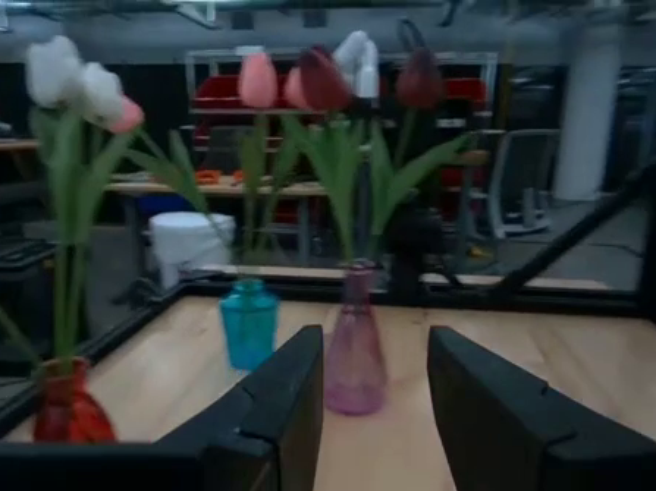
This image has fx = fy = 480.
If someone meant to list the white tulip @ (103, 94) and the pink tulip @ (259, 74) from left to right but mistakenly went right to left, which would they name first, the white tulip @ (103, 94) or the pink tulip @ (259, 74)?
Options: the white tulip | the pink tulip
the pink tulip
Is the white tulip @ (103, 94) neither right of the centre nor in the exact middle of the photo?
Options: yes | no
yes
